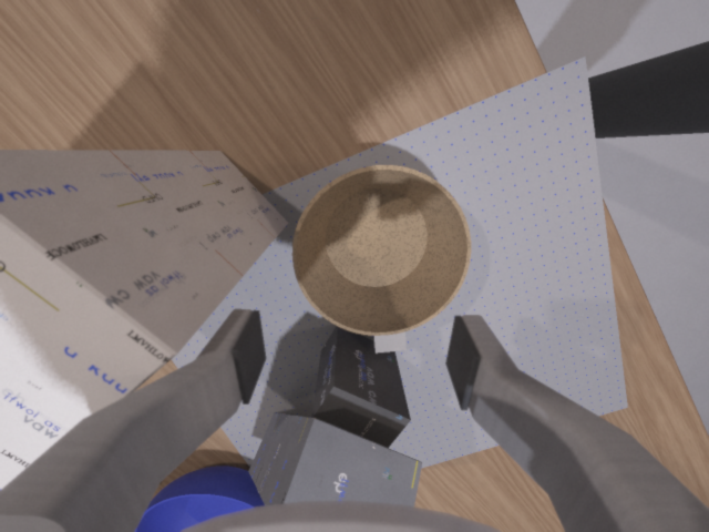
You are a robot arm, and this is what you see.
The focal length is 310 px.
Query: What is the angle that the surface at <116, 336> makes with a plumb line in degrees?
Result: 90
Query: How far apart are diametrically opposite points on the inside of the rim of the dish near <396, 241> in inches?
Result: 4.2
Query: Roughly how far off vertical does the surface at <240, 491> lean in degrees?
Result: 6
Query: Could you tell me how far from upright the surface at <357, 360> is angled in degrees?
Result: 0
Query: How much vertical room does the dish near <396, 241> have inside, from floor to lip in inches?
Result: 1.7
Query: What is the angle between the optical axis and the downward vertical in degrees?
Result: 20
